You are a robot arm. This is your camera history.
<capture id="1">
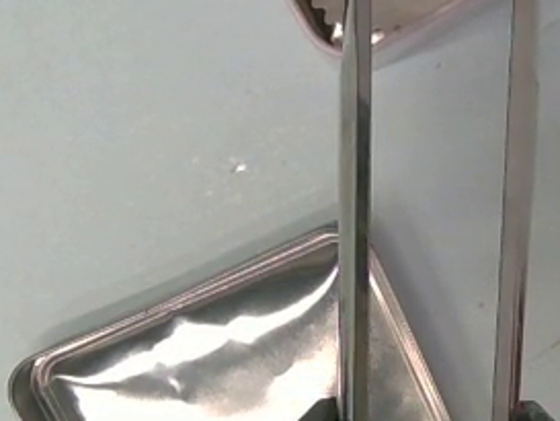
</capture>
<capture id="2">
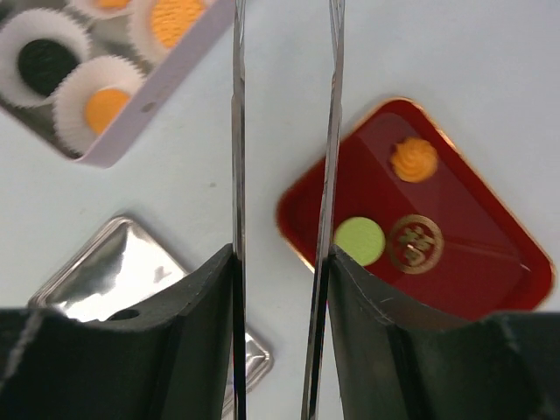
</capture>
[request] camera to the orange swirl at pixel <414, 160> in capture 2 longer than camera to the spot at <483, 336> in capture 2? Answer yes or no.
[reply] Yes
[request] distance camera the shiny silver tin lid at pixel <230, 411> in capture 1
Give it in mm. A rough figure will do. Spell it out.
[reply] Two hundred fifty-three millimetres
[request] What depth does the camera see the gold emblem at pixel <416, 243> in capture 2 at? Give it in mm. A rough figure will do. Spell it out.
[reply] Three hundred nineteen millimetres
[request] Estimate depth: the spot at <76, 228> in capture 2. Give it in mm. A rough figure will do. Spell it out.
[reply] Two hundred ninety-eight millimetres
